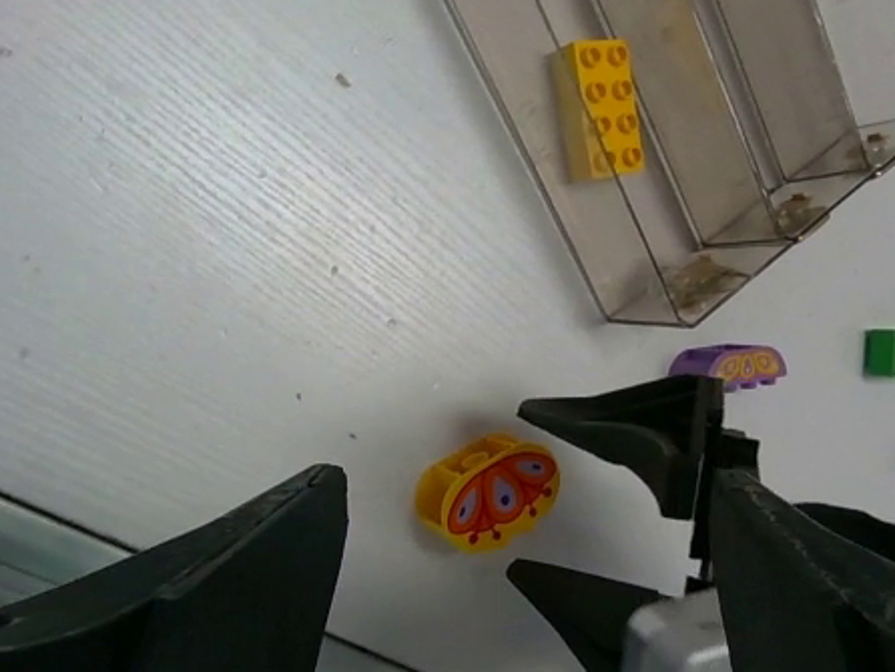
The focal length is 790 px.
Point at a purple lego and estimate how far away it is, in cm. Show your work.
Position in the image: (749, 368)
Opposite edges: (671, 367), (785, 367)
Size in the image = 785 − 671 = 114 px
Physical size ≈ 6.6 cm
Distance = focal length × physical size ÷ size in the image = 790 × 6.6 ÷ 114 = 45.7 cm
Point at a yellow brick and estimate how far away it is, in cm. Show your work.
Position in the image: (592, 69)
Opposite edges: (588, 42), (607, 175)
Size in the image = √((607 − 588)² + (175 − 42)²) = 134 px
Physical size ≈ 6.2 cm
Distance = focal length × physical size ÷ size in the image = 790 × 6.2 ÷ 134 = 36.6 cm
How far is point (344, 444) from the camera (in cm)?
35.1
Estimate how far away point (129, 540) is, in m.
0.308
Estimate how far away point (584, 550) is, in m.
0.428
